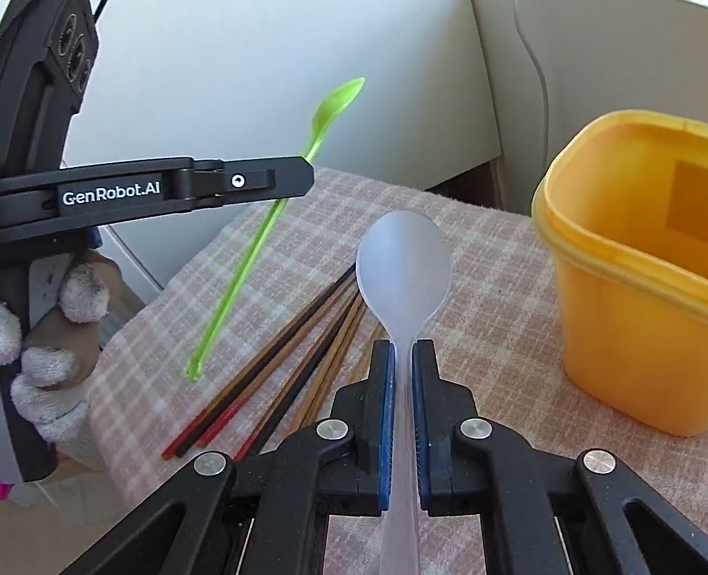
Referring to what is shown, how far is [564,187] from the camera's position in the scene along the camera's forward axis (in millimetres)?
159

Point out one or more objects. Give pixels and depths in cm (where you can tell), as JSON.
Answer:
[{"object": "open yellow container", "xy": [688, 272]}, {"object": "pink checked cloth", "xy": [673, 488], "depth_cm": 14.5}, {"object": "green spoon", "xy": [256, 243]}, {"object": "translucent white spoon", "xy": [405, 260], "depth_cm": 13.8}]

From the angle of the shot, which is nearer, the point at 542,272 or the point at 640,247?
the point at 640,247

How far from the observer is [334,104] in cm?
17.0

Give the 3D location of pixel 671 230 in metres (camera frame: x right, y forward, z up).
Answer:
(0.184, 0.176, 0.029)

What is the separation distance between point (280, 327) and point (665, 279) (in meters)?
0.297

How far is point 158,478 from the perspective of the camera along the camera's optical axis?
0.277 meters

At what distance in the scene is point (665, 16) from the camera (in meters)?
0.178

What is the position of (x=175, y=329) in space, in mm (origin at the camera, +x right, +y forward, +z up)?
(-192, 394, -48)

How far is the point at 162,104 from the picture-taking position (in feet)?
1.392

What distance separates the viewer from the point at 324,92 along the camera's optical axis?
0.477 metres

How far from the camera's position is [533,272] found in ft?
0.933

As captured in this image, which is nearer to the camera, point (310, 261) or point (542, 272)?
point (542, 272)

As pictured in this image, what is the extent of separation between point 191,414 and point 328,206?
26.1 centimetres

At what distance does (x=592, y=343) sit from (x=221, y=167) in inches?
7.16

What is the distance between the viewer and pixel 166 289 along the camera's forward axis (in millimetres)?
448

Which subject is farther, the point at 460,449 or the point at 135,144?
the point at 135,144

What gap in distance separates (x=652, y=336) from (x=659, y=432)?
0.336ft
